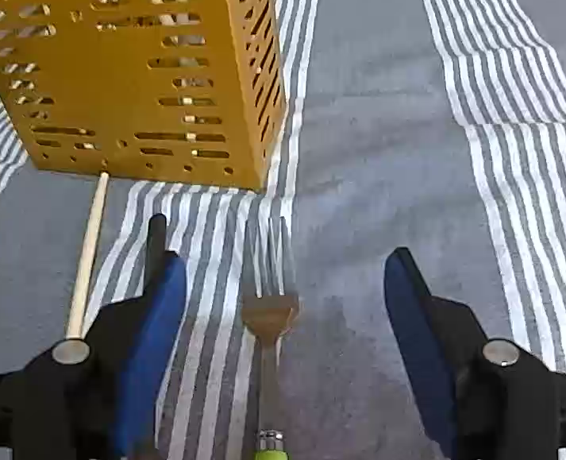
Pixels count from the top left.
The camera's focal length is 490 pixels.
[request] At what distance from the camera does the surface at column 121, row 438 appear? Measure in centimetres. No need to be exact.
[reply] 7 centimetres
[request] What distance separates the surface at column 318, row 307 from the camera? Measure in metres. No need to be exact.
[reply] 0.20 metres
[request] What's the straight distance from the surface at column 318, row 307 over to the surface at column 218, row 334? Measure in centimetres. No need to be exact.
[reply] 4 centimetres
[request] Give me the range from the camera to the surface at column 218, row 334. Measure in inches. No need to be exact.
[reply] 8 inches
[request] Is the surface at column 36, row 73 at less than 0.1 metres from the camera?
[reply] no
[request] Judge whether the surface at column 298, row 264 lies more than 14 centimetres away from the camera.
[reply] yes
